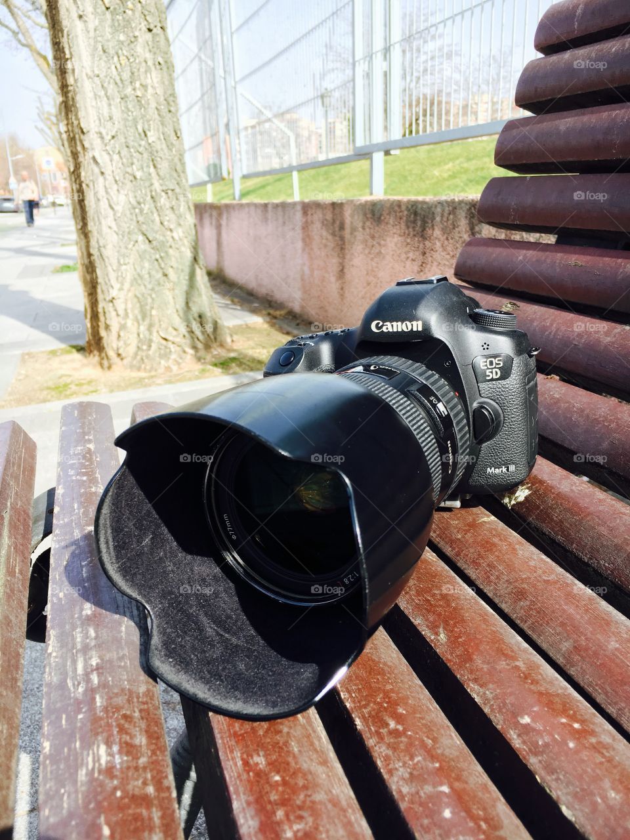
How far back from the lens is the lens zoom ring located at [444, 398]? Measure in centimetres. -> 46 cm
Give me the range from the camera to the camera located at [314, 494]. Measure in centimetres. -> 41 cm
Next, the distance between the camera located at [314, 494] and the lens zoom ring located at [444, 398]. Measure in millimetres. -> 93 mm
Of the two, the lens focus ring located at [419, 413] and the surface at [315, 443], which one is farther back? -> the lens focus ring located at [419, 413]
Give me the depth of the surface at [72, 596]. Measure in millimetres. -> 433 mm
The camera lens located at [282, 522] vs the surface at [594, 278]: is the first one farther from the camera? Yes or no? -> no
